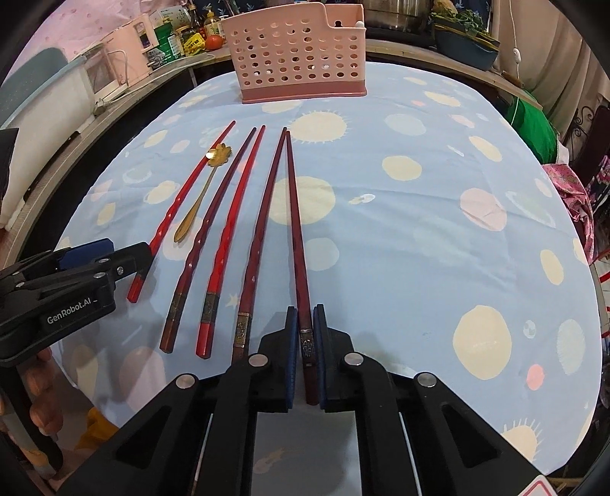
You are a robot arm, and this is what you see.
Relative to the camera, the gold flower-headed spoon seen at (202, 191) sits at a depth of 19.3 cm.
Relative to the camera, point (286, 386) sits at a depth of 6.5 cm.
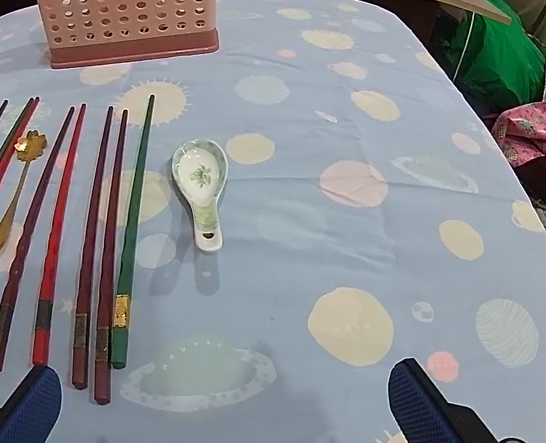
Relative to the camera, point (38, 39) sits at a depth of 43.0 cm.
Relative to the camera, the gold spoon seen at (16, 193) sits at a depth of 25.2 cm.
